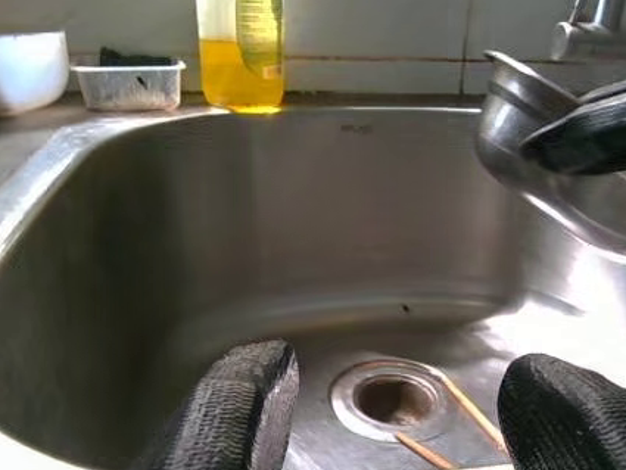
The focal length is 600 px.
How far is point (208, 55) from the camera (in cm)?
47.7
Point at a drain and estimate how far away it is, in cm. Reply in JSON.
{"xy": [380, 397], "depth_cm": 49.6}
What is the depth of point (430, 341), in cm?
55.7
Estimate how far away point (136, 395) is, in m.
0.387
